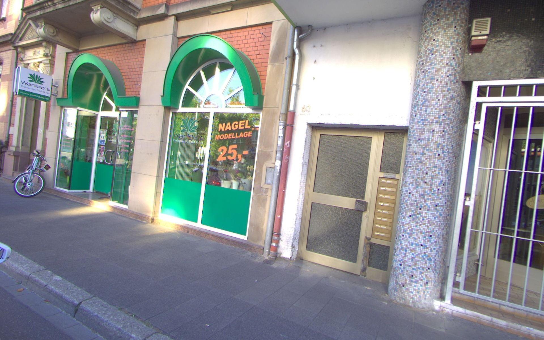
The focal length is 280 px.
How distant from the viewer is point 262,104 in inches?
191

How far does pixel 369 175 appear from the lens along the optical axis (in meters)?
4.29

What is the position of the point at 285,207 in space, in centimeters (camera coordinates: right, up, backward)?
(21, -48, -468)

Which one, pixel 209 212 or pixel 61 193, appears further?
pixel 61 193

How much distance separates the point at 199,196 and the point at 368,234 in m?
3.19

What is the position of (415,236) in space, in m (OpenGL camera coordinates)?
(1.73, -0.69, -3.41)

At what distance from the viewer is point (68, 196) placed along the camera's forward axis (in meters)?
7.43

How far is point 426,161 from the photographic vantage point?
337cm

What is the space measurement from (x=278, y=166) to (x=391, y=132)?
1813mm

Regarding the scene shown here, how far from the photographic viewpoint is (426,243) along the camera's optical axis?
333cm

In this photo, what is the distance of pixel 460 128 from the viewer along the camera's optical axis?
346 cm

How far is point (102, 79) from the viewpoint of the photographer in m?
7.61

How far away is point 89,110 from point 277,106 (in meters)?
6.14

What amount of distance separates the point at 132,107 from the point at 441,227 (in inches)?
255

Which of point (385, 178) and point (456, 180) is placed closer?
point (456, 180)

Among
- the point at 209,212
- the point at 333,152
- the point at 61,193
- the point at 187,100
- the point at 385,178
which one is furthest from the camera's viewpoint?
the point at 61,193

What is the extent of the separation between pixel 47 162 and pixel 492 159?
34.5 feet

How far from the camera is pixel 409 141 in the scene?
4060 millimetres

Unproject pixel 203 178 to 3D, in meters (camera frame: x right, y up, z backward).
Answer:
(-1.37, -0.01, -5.52)

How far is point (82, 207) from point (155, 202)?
87.2 inches

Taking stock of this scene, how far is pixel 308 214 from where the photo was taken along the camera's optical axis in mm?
4724

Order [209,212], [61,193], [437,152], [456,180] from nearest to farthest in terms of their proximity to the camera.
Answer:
[437,152], [456,180], [209,212], [61,193]

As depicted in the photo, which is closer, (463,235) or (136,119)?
(463,235)
